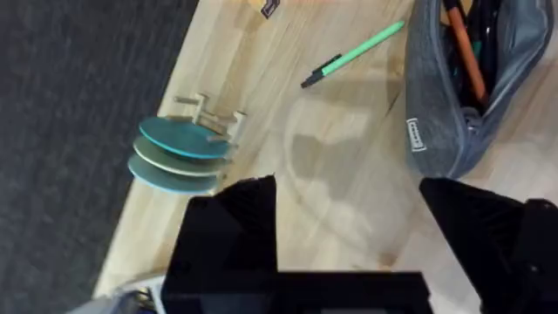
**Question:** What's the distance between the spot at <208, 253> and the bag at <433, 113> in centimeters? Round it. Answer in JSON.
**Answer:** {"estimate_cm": 29}

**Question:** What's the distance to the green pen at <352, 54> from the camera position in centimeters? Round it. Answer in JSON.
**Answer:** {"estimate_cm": 41}

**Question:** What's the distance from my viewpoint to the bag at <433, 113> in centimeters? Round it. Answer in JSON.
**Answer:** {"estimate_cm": 33}

